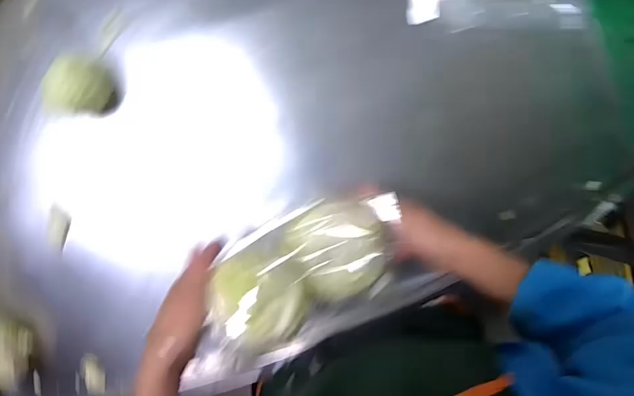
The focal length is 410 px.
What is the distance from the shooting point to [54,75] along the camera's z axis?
1.335 ft

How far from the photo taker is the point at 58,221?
49.0 cm

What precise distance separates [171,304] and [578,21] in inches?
25.89

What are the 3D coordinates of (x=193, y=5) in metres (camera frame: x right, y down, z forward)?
(-0.170, -0.244, 0.479)

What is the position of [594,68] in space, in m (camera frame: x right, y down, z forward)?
(0.433, -0.192, 0.510)

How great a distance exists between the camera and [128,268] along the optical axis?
21.55 inches

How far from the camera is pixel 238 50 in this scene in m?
0.507

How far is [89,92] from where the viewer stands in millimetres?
432

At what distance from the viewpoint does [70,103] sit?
42.5cm

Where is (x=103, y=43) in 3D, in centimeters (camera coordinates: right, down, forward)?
(-29.9, -19.4, 47.5)

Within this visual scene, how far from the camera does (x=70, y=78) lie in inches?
16.09

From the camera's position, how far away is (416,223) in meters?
0.384

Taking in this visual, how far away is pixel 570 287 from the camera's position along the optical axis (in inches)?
12.92
